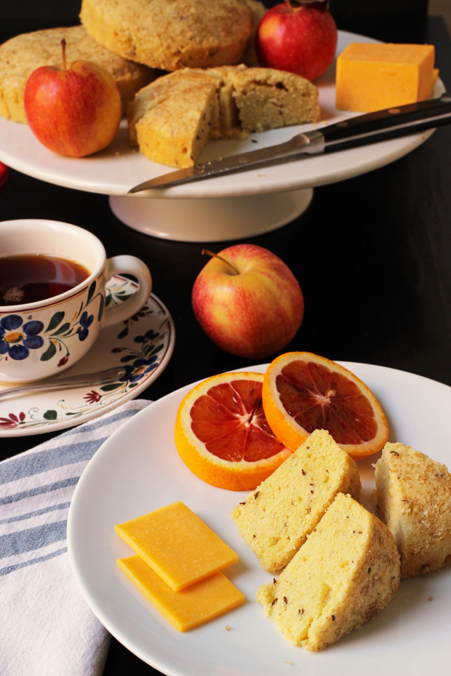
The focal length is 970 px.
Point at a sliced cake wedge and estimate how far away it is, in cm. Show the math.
Location: (215, 109)
Opposite edges: (128, 126), (316, 89)
Size in pixels = √((316 − 128)² + (126 − 89)²) = 192 px
Real size ≈ 13.8 cm
Distance from the camera = focal length × real size ÷ size in pixels = 970 × 13.8 ÷ 192 = 69.7 cm
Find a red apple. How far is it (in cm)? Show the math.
Location: (73, 107)
Opposite edges: (31, 75), (112, 138)
Size in pixels = √((112 − 31)² + (138 − 75)²) = 103 px
Real size ≈ 7.0 cm
Distance from the camera = focal length × real size ÷ size in pixels = 970 × 7.0 ÷ 103 = 65.9 cm
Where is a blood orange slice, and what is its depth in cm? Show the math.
Location: (321, 403)
Opposite edges: (264, 376), (387, 437)
Size in pixels = √((387 − 264)² + (437 − 376)²) = 137 px
Real size ≈ 7.3 cm
Distance from the camera = focal length × real size ÷ size in pixels = 970 × 7.3 ÷ 137 = 51.7 cm
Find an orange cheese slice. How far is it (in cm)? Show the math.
Location: (183, 599)
Opposite edges: (119, 567), (239, 605)
Size in pixels = √((239 − 119)² + (605 − 567)²) = 126 px
Real size ≈ 5.9 cm
Distance from the camera = focal length × real size ÷ size in pixels = 970 × 5.9 ÷ 126 = 45.4 cm
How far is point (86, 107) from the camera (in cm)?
65.6
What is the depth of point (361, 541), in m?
0.442
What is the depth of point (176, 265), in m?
0.699
